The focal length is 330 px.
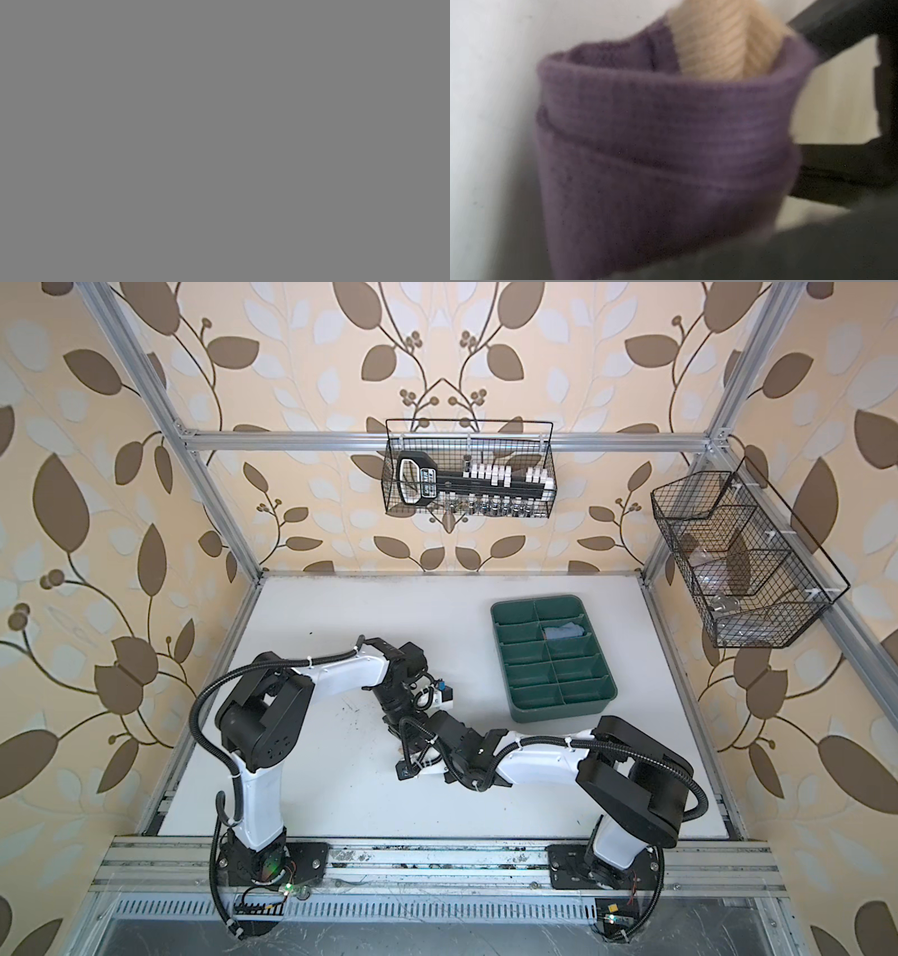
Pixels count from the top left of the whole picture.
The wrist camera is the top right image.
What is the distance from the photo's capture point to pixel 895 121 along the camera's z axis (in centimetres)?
9.1

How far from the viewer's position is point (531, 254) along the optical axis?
0.297 feet

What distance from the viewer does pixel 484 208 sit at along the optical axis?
3.12 inches

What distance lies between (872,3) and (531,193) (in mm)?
90

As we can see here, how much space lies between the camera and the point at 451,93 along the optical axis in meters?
0.069

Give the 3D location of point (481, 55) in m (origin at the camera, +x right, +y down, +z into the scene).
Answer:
(-0.044, -0.018, 0.072)

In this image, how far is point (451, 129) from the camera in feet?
0.232

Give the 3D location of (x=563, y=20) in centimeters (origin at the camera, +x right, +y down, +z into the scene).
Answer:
(-2.8, -2.9, 8.2)

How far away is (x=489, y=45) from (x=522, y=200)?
38mm

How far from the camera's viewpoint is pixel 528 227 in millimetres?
88

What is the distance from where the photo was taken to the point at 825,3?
8.2cm

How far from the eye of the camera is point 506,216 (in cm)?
8.4

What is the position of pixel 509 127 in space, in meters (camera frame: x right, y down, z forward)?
(-0.041, -0.003, 0.079)

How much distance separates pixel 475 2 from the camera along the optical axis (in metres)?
0.069
